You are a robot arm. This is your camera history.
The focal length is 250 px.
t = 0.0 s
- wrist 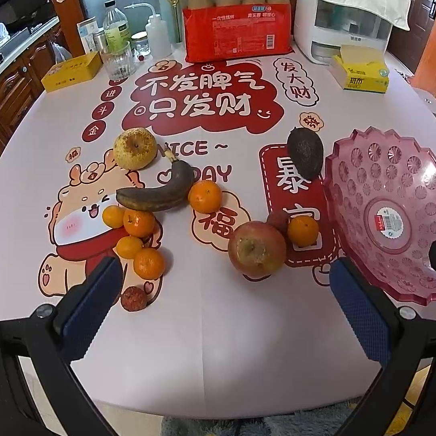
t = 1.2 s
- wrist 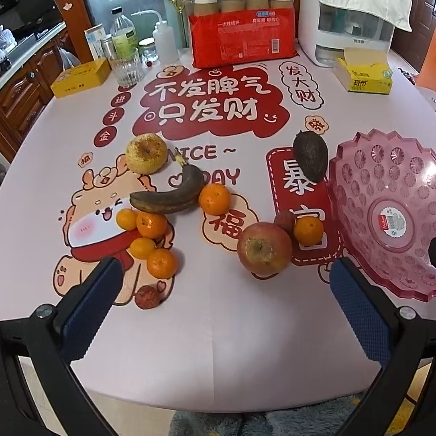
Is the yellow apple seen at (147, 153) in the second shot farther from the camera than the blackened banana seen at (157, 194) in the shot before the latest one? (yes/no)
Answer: Yes
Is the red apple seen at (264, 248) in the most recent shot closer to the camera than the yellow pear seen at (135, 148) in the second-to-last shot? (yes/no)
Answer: Yes
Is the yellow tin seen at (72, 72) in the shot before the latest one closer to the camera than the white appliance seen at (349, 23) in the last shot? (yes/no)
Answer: No
